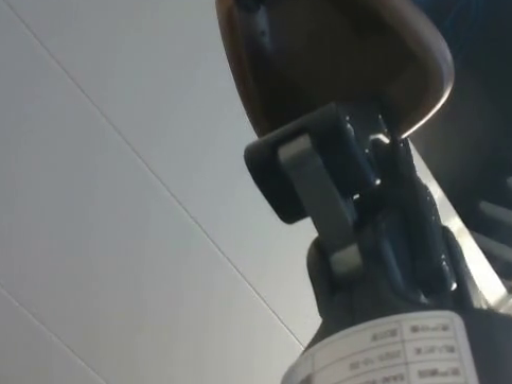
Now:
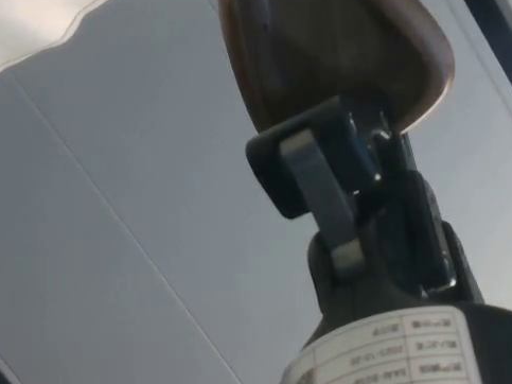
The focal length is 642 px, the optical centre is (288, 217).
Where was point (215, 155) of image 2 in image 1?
[25, 145]
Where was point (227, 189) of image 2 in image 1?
[42, 176]
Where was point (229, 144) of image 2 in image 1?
[38, 133]
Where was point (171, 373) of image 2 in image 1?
[10, 366]
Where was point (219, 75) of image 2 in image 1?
[18, 66]
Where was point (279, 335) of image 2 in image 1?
[115, 308]
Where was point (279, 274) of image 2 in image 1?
[107, 250]
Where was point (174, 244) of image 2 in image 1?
out of view
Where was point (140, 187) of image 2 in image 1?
out of view
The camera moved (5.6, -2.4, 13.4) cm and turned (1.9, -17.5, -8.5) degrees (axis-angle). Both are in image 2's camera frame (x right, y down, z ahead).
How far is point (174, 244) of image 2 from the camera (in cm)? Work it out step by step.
In image 1: out of view, so can't triangulate
Depth ≈ 133.5 cm
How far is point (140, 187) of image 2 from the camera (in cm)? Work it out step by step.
In image 1: out of view, so can't triangulate
Depth ≈ 130.1 cm
